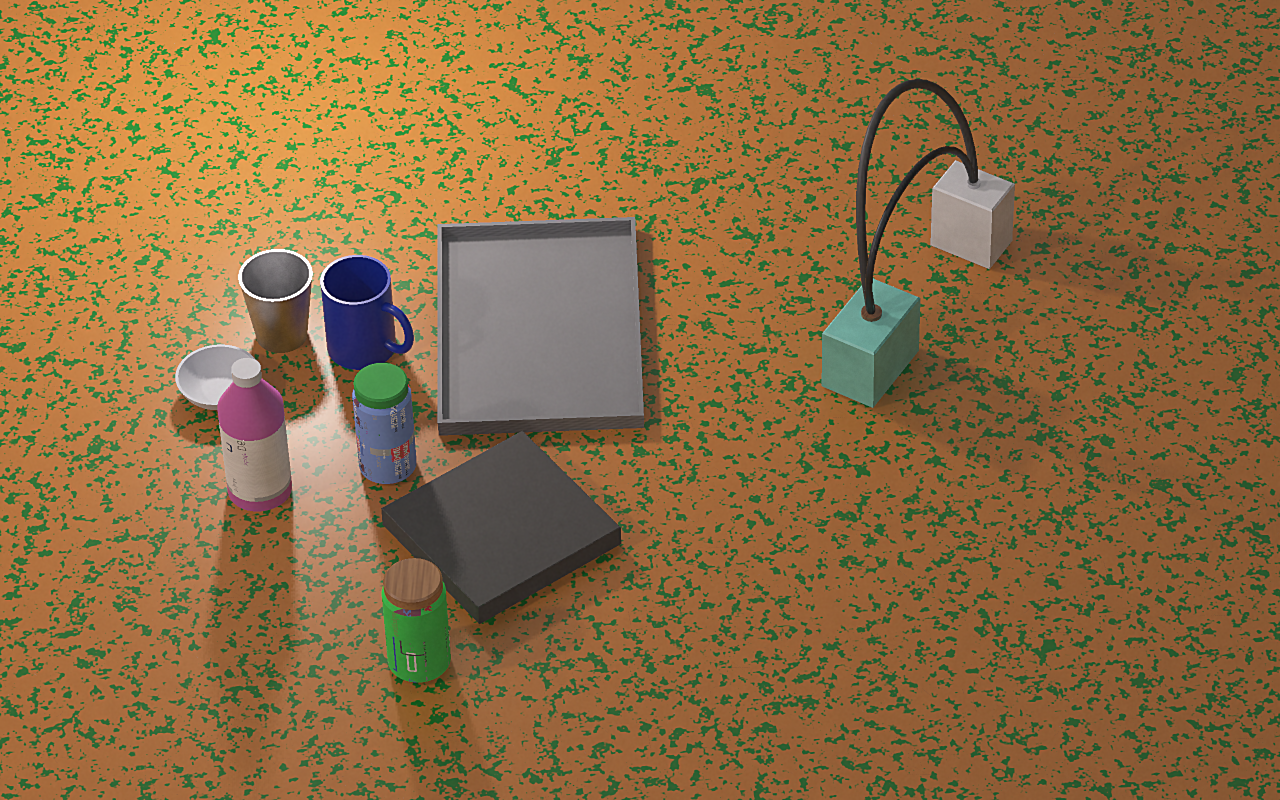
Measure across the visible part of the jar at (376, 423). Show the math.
Real span ≈ 6.0 cm
Edge pixels: (355, 426), (412, 420)
Span in pixels = √((412 − 355)² + (426 − 420)²) = 57 px
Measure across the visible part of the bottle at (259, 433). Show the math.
Real span ≈ 6.6 cm
Edge pixels: (221, 438), (285, 431)
Span in pixels = √((285 − 221)² + (438 − 431)²) = 64 px
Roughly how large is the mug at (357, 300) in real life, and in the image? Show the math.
Real span ≈ 11.8 cm
Edge pixels: (345, 256), (376, 362)
Span in pixels = √((376 − 345)² + (362 − 256)²) = 110 px
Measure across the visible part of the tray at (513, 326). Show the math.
Real span ≈ 21.8 cm
Edge pixels: (437, 329), (639, 322)
Span in pixels = √((639 − 437)² + (329 − 322)²) = 202 px
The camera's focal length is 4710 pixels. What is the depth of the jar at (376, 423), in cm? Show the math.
Depth = focal length × real span ÷ span in pixels = 4710 × 6.0 ÷ 57 = 495.8 cm
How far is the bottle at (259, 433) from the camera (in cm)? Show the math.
Depth = focal length × real span ÷ span in pixels = 4710 × 6.6 ÷ 64 = 485.7 cm
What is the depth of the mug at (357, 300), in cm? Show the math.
Depth = focal length × real span ÷ span in pixels = 4710 × 11.8 ÷ 110 = 505.3 cm
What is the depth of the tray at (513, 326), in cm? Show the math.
Depth = focal length × real span ÷ span in pixels = 4710 × 21.8 ÷ 202 = 508.3 cm
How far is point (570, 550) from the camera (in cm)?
483.0
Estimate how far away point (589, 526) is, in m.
4.853
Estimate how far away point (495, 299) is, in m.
5.119
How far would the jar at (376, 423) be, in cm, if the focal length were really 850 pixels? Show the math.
Depth = focal length × real span ÷ span in pixels = 850 × 6.0 ÷ 57 = 89.5 cm
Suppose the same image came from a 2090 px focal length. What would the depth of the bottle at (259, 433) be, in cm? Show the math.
Depth = focal length × real span ÷ span in pixels = 2090 × 6.6 ÷ 64 = 215.5 cm
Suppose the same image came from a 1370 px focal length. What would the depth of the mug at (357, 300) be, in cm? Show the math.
Depth = focal length × real span ÷ span in pixels = 1370 × 11.8 ÷ 110 = 147.0 cm
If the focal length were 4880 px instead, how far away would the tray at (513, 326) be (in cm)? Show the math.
Depth = focal length × real span ÷ span in pixels = 4880 × 21.8 ÷ 202 = 526.7 cm
